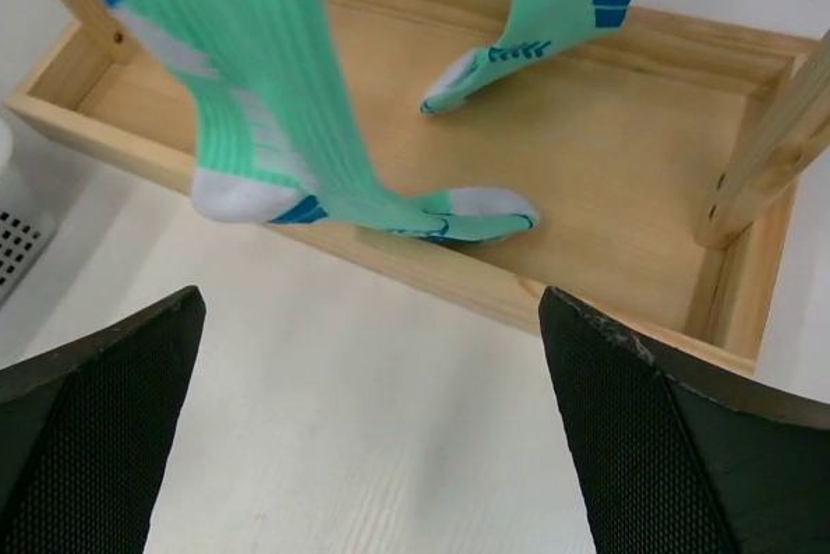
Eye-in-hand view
> Sliding the camera sideways to centre the clipped mint-teal fabric sock near (561, 3), which way should it move, right or left?
A: left
B: right
B
> The clipped mint-teal fabric sock near (561, 3) lands on which side, left or right, if the image is flipped top-to-bottom?
A: right
B: left
A
